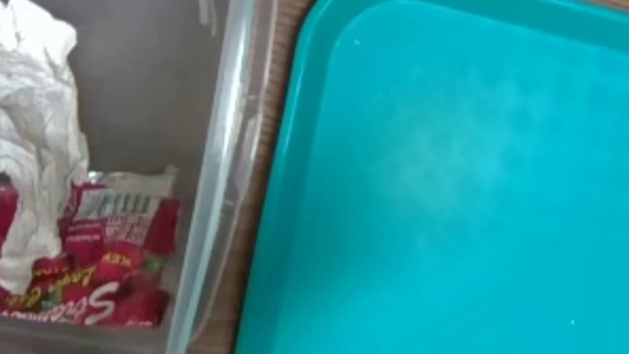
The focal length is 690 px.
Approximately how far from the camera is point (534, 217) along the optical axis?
1.048ft

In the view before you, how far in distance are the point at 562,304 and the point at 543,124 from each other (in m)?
0.09

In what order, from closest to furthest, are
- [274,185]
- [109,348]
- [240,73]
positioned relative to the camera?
[109,348]
[240,73]
[274,185]

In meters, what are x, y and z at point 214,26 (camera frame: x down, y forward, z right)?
(-0.063, 0.306, -0.041)

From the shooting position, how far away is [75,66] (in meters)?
0.30

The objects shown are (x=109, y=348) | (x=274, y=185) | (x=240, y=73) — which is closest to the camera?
(x=109, y=348)

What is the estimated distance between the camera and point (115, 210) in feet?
0.94

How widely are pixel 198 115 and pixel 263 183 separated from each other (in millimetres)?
40

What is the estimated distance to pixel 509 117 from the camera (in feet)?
1.04

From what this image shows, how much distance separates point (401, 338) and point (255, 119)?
0.12 meters

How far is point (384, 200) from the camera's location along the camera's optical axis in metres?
0.32

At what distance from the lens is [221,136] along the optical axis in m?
0.24

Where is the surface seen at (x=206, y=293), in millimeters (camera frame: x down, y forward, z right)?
(52, 314, -47)

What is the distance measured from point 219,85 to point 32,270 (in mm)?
98

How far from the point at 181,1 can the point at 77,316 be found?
0.445 ft

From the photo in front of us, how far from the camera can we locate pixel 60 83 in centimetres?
28.6

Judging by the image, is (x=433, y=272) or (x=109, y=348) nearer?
(x=109, y=348)

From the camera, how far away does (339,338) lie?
1.048 ft

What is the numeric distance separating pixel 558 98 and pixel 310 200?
126mm

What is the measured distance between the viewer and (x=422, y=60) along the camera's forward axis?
1.026 ft

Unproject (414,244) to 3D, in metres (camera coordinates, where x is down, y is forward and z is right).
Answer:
(0.032, 0.318, 0.047)

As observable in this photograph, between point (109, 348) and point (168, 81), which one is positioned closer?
point (109, 348)
